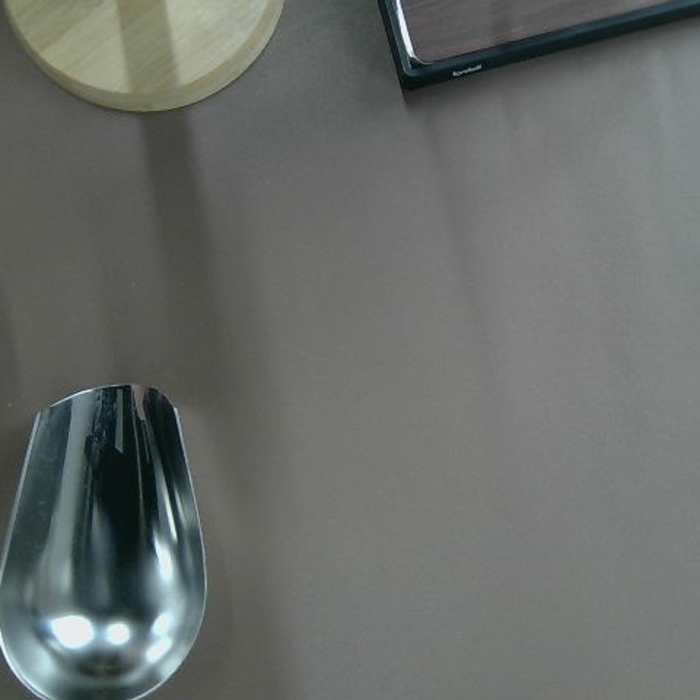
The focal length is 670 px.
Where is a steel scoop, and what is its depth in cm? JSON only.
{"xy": [102, 586], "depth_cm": 31.9}
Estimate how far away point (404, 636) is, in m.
0.348
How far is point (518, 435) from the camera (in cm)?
35.3
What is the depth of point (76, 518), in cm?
32.4
